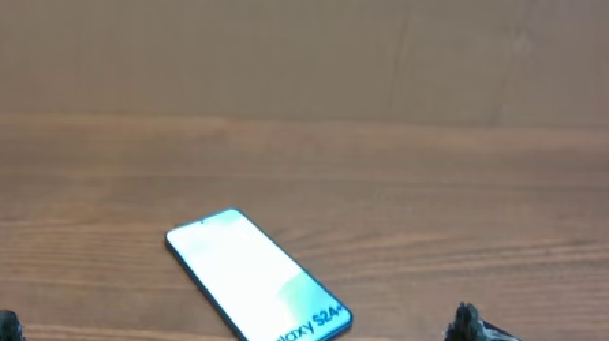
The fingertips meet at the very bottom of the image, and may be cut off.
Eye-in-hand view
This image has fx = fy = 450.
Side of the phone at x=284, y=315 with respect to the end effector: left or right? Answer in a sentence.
In this image, the phone at x=284, y=315 sits on the gripper's right.
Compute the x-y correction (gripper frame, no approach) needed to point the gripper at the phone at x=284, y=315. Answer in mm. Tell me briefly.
It's 30 millimeters to the right and 148 millimeters down.
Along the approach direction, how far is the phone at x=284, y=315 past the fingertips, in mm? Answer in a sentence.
For the fingertips to be even with the phone at x=284, y=315, the arm must advance 164 millimeters.
